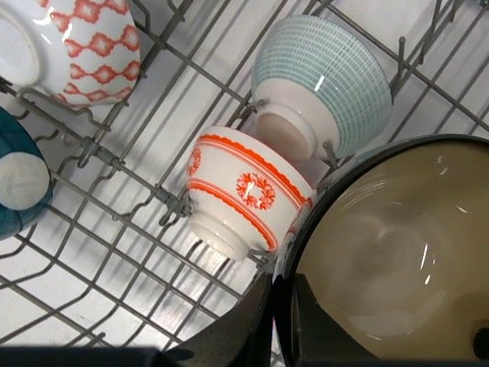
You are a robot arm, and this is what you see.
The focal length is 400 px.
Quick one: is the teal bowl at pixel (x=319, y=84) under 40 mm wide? no
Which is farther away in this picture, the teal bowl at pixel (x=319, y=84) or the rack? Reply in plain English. Between the teal bowl at pixel (x=319, y=84) and the rack, the one lying at greater depth is the rack.
